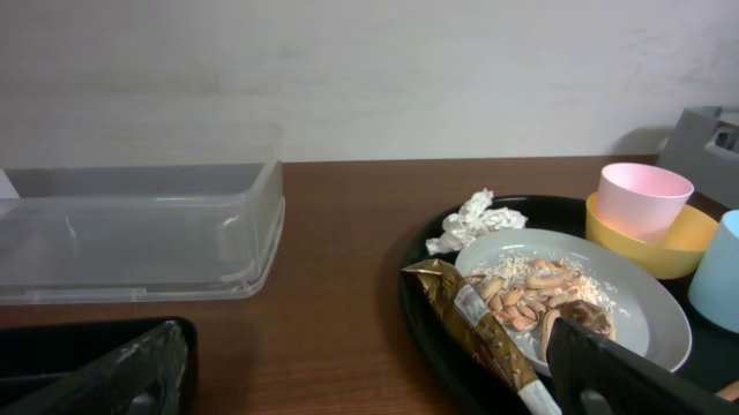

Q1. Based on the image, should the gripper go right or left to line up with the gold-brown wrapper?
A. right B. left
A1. A

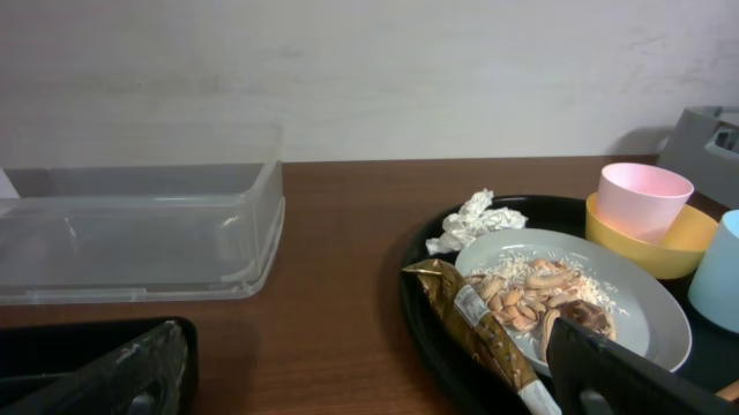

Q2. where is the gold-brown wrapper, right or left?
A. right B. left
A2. A

